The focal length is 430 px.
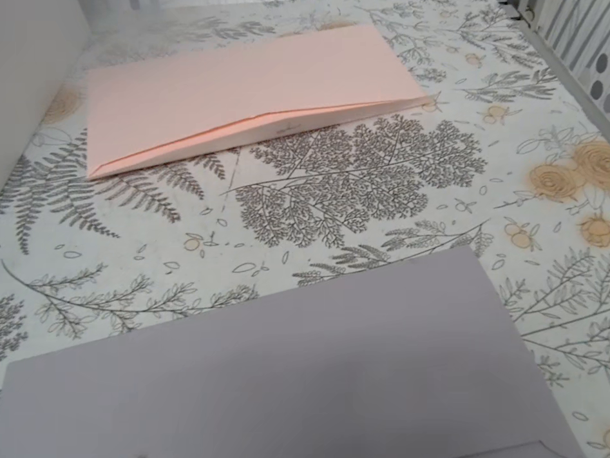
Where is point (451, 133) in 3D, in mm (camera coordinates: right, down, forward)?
(98, -58, 277)

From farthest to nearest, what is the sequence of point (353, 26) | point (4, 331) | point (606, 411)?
point (353, 26) > point (4, 331) > point (606, 411)

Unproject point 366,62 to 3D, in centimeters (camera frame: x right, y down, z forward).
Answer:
(4.9, -11.7, 32.7)

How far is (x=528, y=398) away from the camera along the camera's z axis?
0.171 m

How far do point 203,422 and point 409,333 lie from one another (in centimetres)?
9.4

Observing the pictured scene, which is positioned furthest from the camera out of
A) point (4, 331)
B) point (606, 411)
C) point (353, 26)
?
point (353, 26)

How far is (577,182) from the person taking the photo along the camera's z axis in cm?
24.4

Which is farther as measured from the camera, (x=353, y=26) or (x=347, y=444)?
(x=353, y=26)

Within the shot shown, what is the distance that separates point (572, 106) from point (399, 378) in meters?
0.229

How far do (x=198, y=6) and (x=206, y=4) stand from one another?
0.035 metres

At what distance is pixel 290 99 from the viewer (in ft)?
0.988

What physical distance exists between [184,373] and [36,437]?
0.187ft

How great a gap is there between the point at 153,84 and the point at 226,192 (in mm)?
115

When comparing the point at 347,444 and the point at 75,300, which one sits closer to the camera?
the point at 347,444

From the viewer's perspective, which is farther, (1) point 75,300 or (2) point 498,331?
(1) point 75,300

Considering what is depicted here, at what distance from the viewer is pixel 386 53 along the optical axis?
33.3cm

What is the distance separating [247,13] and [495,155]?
0.240 meters

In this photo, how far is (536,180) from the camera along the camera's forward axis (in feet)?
0.812

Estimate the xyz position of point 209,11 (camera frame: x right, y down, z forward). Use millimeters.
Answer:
(-77, -170, 385)

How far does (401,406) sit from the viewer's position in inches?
6.87

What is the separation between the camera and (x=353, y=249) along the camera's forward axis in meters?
0.226

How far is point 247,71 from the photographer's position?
0.324 meters

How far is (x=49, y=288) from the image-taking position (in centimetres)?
22.5
